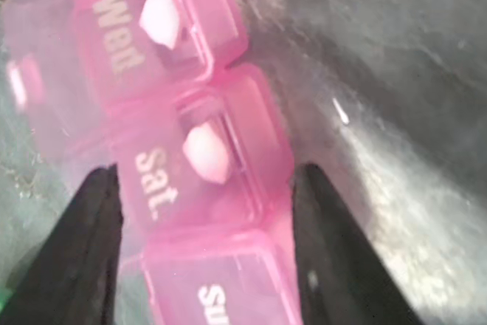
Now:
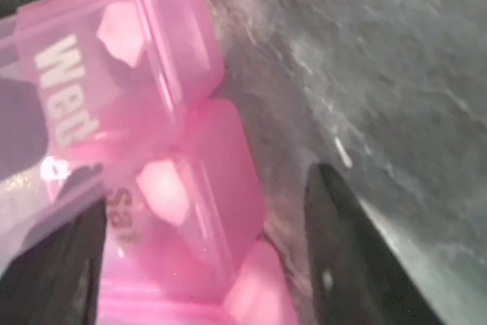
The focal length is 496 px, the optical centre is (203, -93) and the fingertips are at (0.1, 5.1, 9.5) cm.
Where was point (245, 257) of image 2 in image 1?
[274, 198]
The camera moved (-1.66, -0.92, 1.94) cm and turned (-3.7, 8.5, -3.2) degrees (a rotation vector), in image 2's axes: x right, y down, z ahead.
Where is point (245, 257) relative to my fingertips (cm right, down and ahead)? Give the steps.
In image 1: (274, 198)
Lens distortion: small
Without the rotation = (274, 198) rotated by (3.7, -8.5, 3.2) degrees = (184, 156)
Shift in y = 156 - 257 = -101 px
Pixels from centre = 156 - (-93) = 249 px
Depth = (focal length * move down - pixels from centre * move ahead) / shift = (496 * (-0.92) - 249 * 1.94) / (-101) = (-456.32 - 483.06) / (-101) = -939.38 / (-101) = 9.3 cm
Right of the camera ≈ 0.8 cm
Down from the camera ≈ 6.1 cm
Offset = (right, down, depth) - fingertips = (0.8, 6.1, 9.3) - (0.1, 5.1, 9.5) = (0.7, 1.0, -0.2) cm
Between the fingers? yes
